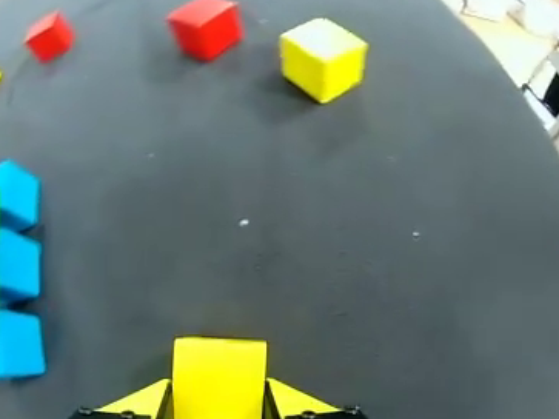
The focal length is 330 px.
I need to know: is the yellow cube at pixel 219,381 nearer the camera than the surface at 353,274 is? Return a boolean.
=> true
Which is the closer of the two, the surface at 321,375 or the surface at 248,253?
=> The surface at 321,375, it seems.
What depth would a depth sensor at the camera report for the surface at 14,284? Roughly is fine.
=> 4 in, roughly.
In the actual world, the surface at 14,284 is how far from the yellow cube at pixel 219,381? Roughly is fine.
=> I'd say 4 in.
